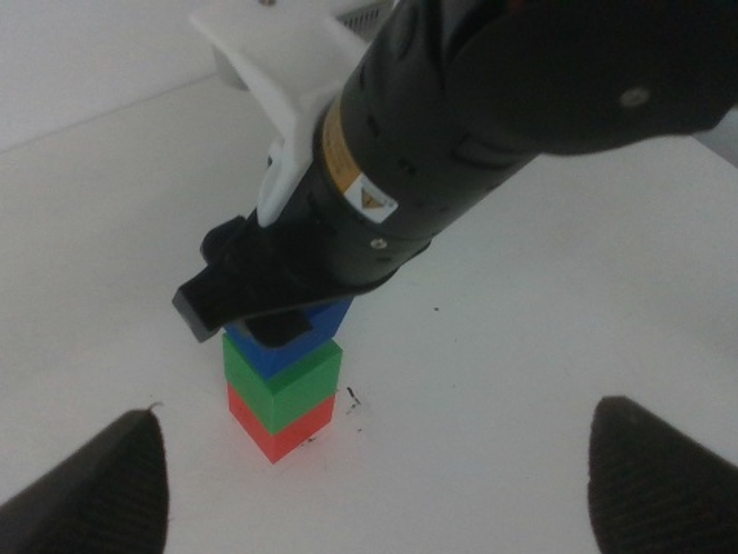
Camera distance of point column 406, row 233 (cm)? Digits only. 24.1
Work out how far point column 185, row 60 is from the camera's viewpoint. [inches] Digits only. 27.1
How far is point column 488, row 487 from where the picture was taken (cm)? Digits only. 47.8
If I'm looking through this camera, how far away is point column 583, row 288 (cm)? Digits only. 59.6
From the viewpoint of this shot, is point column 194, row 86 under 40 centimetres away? Nope.
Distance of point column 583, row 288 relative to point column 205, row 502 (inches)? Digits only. 13.8
